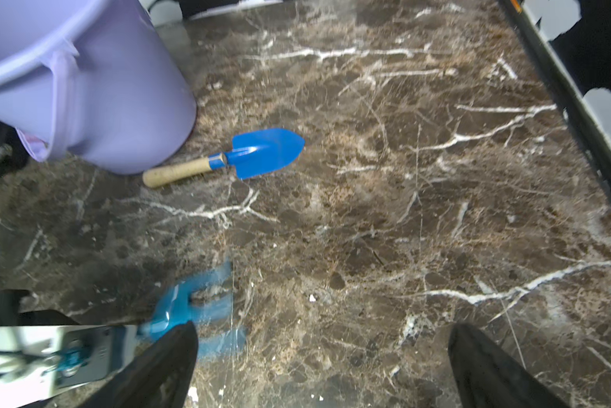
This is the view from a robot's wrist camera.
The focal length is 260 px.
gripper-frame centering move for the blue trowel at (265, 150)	74 mm left and 27 mm down
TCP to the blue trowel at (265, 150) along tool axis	262 mm
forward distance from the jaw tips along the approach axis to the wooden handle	241 mm
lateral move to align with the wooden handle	199 mm left
